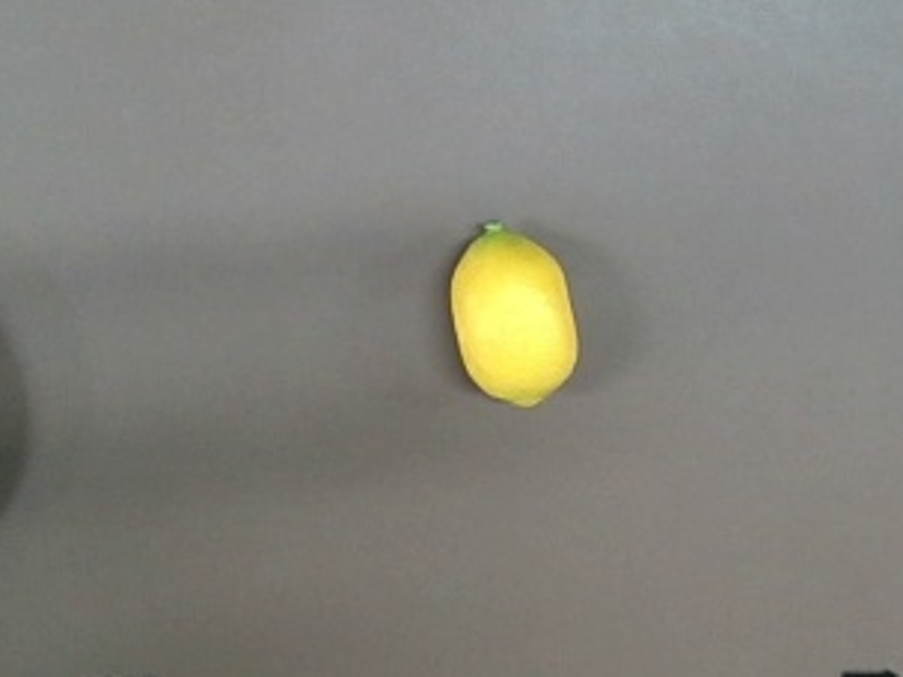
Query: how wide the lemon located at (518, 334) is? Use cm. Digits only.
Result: 5.7
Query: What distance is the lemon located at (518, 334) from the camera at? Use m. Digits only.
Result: 0.551
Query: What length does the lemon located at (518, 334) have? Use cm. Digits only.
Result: 9.0
